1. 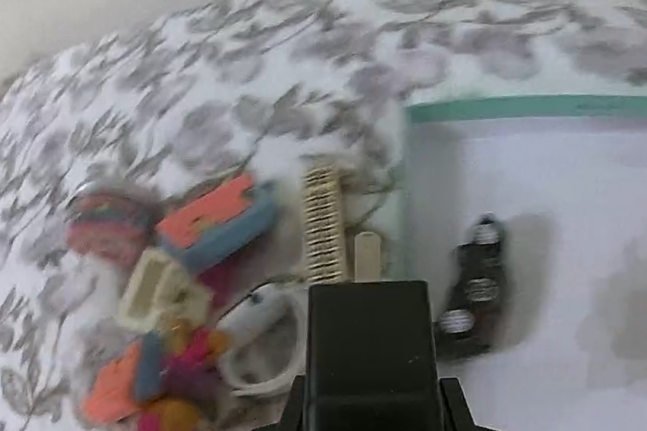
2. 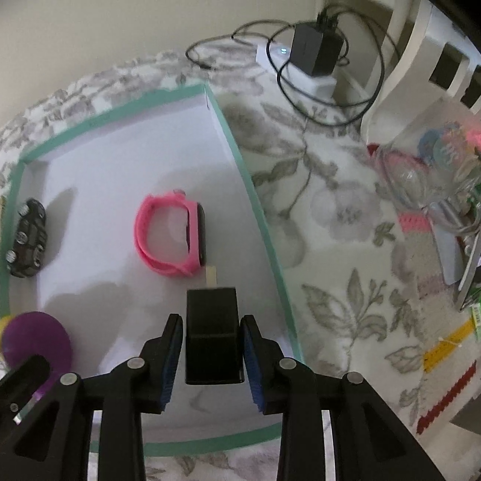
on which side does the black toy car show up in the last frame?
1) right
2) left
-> 2) left
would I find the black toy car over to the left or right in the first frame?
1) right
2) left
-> 1) right
